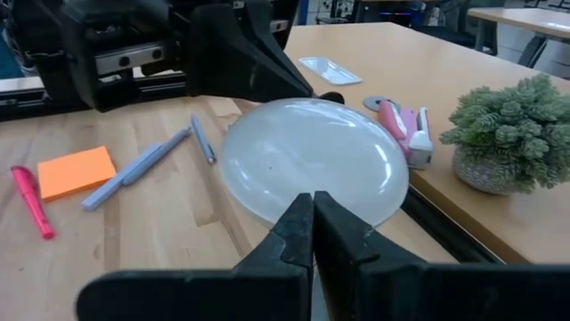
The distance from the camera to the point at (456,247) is 28.8 centimetres.
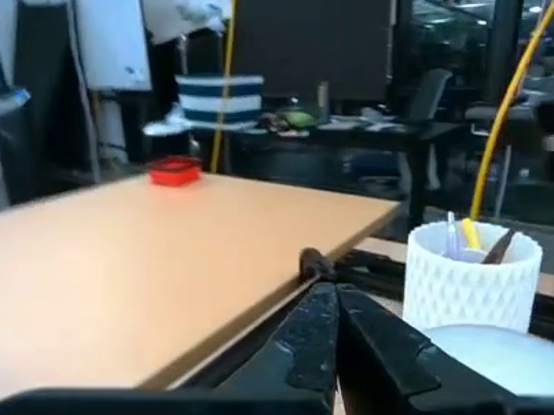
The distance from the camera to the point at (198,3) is 362.9 centimetres.
